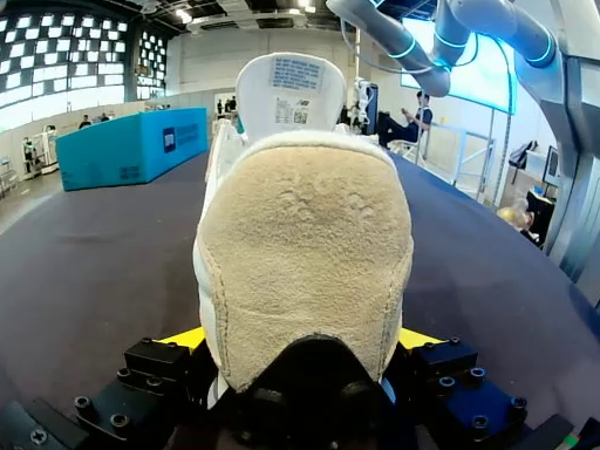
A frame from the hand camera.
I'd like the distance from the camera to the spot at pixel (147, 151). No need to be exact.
Depth: 40 cm.
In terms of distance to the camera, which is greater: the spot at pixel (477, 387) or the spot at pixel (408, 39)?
The spot at pixel (408, 39) sits farther back.
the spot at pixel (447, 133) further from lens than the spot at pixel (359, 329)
yes
